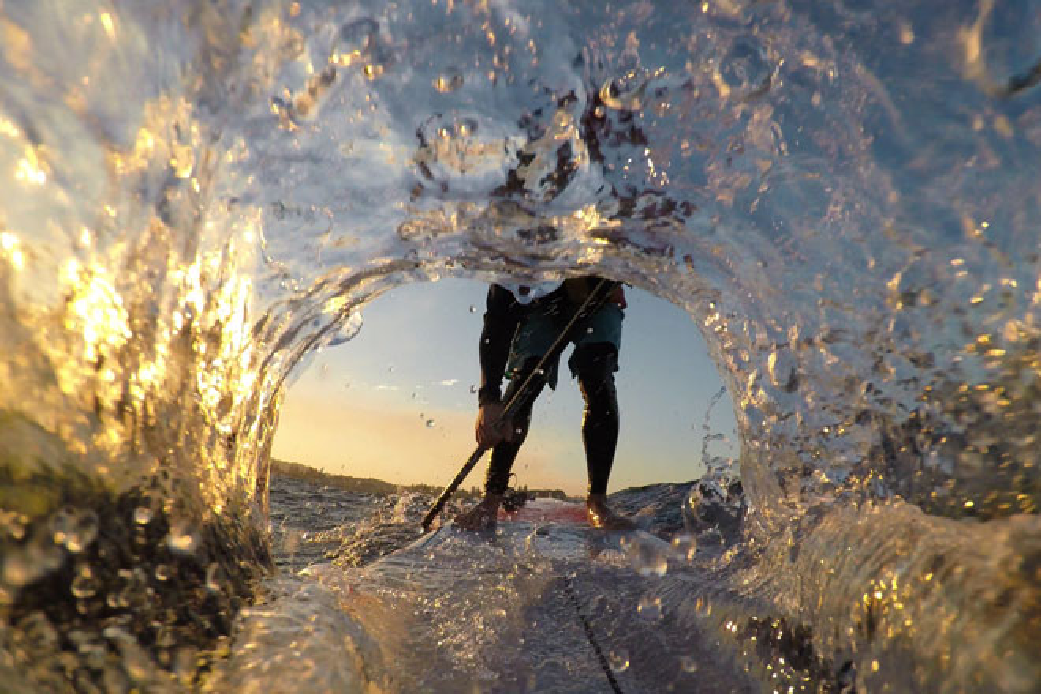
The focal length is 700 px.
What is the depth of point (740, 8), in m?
1.136
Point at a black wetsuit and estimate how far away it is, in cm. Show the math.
Position in the image: (582, 365)
Edge pixels: (503, 287), (593, 492)
Span in pixels = √((593 − 503)² + (492 − 287)²) = 224 px
Actual span ≈ 82.7 cm
Depth = focal length × actual span / span in pixels = 700 × 82.7 / 224 = 258.4 cm
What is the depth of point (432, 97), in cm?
127.6
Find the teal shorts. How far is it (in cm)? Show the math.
Position in the image: (551, 328)
Edge pixels: (510, 352), (623, 316)
Span in pixels = √((623 − 510)² + (352 − 316)²) = 119 px
Actual span ≈ 44.6 cm
Depth = focal length × actual span / span in pixels = 700 × 44.6 / 119 = 262.4 cm
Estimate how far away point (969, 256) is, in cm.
107.6
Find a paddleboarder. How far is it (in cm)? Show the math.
Position in the image: (519, 360)
Edge pixels: (491, 527), (557, 284)
Span in pixels = √((557 − 491)² + (527 − 284)²) = 252 px
Actual span ≈ 93.0 cm
Depth = focal length × actual span / span in pixels = 700 × 93.0 / 252 = 258.3 cm
